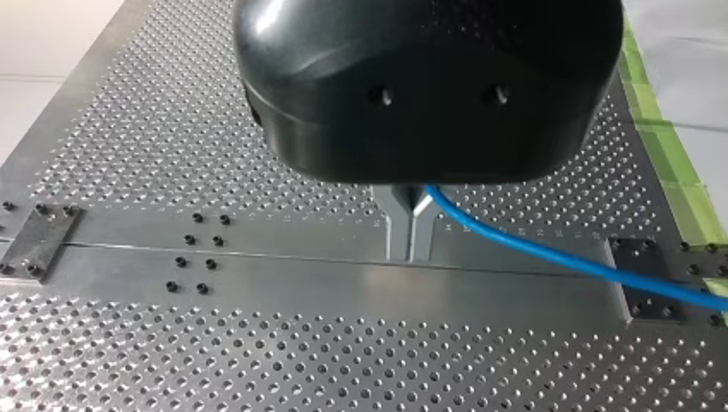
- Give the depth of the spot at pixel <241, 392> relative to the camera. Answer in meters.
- 0.450 m from the camera.
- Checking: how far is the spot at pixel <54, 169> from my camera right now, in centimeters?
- Its depth is about 62.2 cm.
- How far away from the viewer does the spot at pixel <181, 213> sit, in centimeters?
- 58.0 cm from the camera.
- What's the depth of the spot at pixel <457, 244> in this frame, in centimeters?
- Close to 56.0 cm.
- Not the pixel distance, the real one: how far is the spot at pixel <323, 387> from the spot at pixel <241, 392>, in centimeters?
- Around 7.1 cm, point to point.
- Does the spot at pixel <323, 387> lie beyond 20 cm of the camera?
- yes
